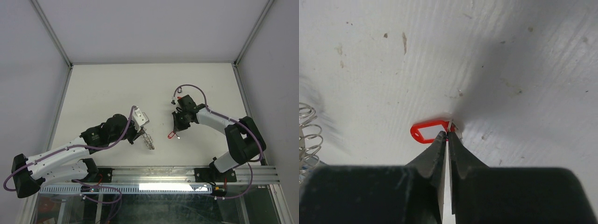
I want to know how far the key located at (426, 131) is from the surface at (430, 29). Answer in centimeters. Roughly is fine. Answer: 9 cm
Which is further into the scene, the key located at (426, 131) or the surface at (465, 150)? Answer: the key located at (426, 131)
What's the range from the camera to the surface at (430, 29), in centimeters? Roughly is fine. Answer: 12 cm
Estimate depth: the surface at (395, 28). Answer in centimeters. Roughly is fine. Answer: 13 cm
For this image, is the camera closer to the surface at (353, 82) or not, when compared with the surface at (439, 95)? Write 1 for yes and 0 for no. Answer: 0
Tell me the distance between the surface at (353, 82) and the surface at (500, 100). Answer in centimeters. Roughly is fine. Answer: 14 cm
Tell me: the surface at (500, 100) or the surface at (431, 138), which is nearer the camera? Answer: the surface at (500, 100)
